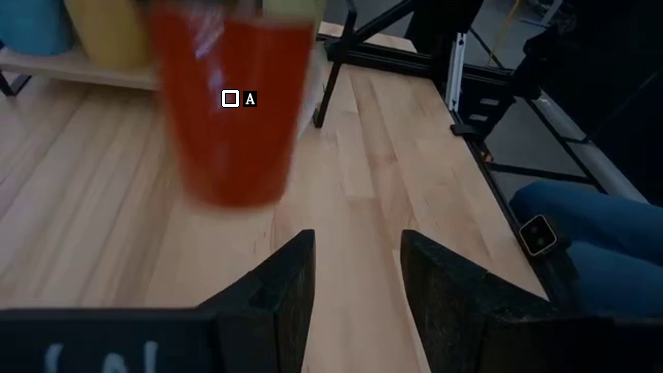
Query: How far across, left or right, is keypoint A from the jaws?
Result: Roughly 6.2 centimetres to the left for keypoint A.
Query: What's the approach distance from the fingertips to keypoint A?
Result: 7.6 centimetres ahead.
